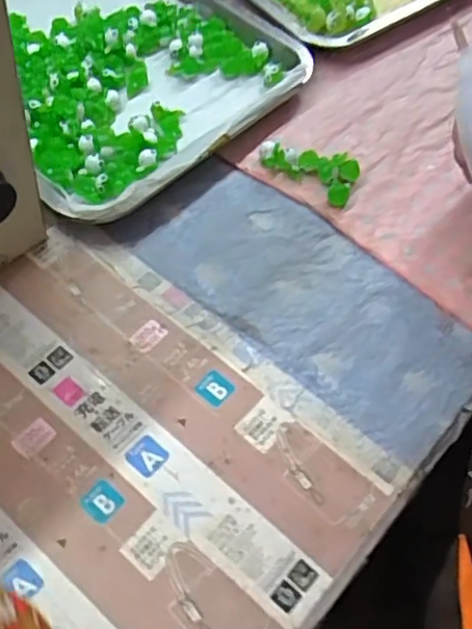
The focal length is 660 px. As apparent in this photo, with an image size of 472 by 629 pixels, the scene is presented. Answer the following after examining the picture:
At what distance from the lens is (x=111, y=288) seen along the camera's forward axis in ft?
1.452

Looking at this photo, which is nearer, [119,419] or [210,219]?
[119,419]

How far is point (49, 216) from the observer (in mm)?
461

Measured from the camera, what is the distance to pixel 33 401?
392mm

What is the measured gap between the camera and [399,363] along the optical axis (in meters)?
0.435

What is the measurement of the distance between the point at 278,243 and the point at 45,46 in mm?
254

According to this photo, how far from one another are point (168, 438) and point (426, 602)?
0.687 ft

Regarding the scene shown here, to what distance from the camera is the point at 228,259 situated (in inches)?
18.24

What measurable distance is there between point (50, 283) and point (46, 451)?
0.119 metres

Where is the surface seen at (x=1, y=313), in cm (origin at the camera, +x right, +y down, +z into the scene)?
(-15.3, -0.1, 42.4)

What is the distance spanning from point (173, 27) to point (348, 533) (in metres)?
0.426

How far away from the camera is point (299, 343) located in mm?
433

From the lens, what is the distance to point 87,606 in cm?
33.7

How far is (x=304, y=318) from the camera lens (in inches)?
17.46

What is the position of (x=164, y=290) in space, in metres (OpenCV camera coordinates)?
(-0.048, -0.016, 0.445)

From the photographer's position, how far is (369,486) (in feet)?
1.283

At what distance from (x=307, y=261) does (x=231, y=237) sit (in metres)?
0.056

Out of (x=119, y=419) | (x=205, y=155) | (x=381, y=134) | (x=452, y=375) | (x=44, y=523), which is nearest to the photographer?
(x=44, y=523)

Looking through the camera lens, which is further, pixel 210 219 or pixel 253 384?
pixel 210 219

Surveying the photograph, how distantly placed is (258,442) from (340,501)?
57mm

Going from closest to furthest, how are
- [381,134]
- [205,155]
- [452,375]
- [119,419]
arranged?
[119,419], [452,375], [205,155], [381,134]

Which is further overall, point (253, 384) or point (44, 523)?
point (253, 384)

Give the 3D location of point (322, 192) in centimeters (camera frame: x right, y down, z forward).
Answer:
(6.4, -9.0, 50.4)
